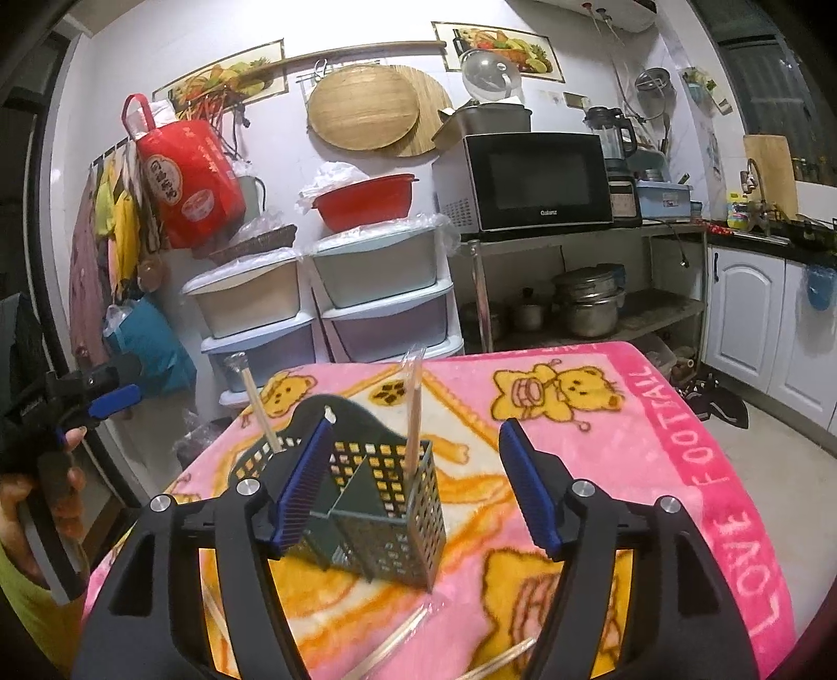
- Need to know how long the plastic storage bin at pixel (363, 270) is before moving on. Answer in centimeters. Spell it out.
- twenty-nine centimetres
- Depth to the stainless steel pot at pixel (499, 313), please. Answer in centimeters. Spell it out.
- one hundred eight centimetres
